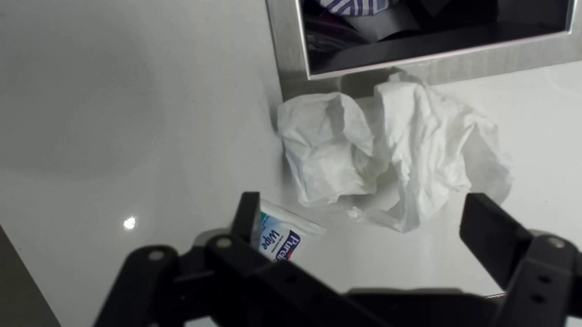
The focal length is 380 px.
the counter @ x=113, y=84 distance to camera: 218 mm
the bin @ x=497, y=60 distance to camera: 225 mm
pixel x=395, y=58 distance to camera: 230 mm
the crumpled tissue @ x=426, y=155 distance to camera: 205 mm
